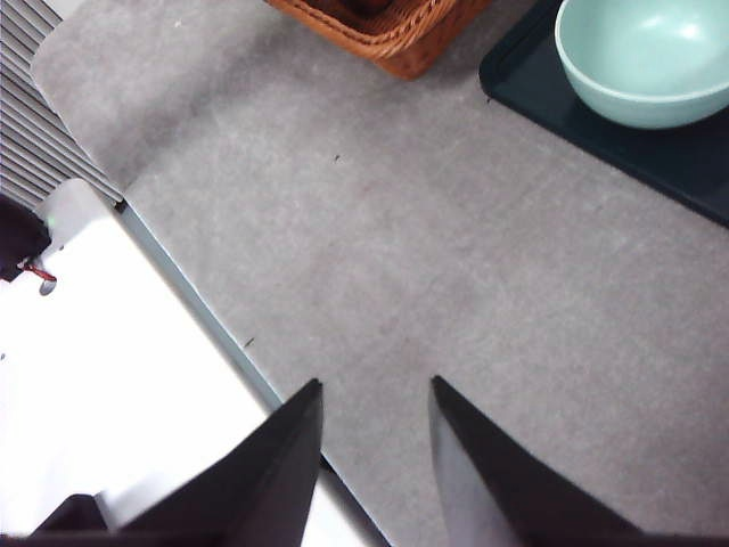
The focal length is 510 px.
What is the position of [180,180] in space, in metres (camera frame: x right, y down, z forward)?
(-0.172, -0.081, 0.458)

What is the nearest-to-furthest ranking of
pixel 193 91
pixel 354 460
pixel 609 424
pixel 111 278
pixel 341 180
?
pixel 609 424, pixel 354 460, pixel 341 180, pixel 111 278, pixel 193 91

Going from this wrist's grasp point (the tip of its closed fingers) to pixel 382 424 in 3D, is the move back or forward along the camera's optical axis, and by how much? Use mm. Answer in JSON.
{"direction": "forward", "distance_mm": 186}

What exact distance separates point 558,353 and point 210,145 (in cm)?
34.5

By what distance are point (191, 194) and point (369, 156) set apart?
0.538ft

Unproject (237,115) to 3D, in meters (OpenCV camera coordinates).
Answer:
(-0.124, -0.142, 0.468)

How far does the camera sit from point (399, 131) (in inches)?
15.58

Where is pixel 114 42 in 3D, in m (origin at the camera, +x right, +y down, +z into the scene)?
(-0.297, -0.263, 0.591)

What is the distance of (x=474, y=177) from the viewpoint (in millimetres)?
357

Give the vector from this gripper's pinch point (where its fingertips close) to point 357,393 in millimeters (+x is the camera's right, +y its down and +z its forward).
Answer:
(-11, 47, 199)

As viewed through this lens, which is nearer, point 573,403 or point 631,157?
point 573,403

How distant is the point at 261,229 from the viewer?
404 millimetres

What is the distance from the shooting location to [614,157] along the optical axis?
0.32 m

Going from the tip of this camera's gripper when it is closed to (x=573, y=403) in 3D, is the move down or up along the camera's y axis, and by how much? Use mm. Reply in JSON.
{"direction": "down", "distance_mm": 42}

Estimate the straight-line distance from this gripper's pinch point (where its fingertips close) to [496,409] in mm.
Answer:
187

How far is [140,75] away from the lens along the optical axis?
0.55 m

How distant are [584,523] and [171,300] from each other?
387mm

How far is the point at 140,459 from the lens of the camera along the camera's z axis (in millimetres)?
355

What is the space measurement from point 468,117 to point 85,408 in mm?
359

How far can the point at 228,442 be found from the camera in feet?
1.11

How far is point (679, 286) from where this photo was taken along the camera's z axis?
0.932ft

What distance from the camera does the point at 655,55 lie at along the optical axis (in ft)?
1.13

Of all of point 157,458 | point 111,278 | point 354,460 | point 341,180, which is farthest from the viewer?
point 111,278

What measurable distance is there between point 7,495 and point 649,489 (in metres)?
0.43

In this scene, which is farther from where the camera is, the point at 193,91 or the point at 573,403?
the point at 193,91

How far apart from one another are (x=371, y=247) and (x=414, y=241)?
0.101ft
